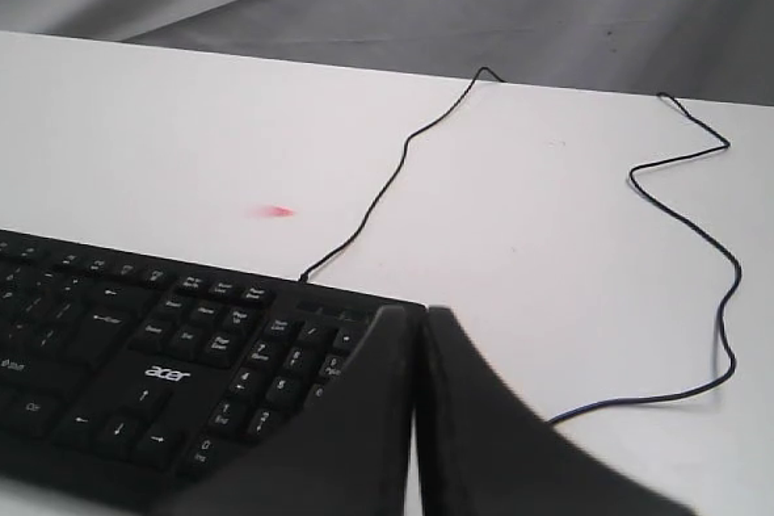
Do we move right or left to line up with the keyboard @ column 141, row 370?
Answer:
left
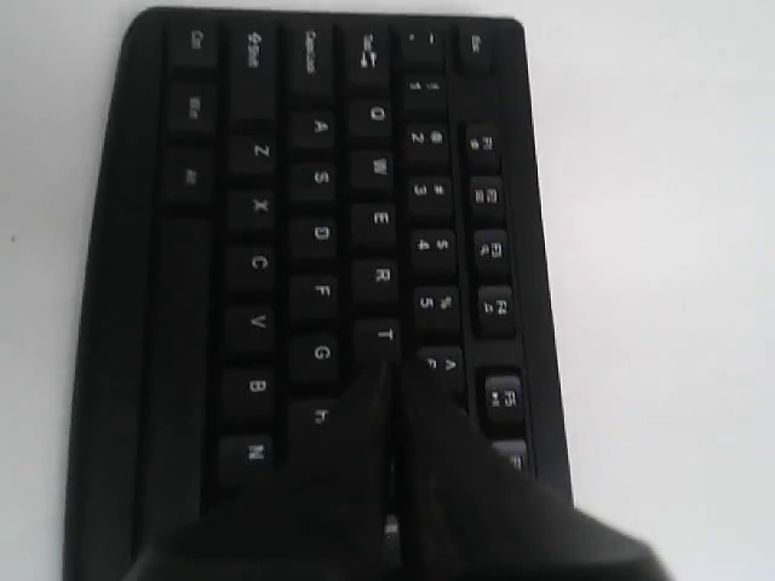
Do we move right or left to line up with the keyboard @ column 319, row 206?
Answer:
left
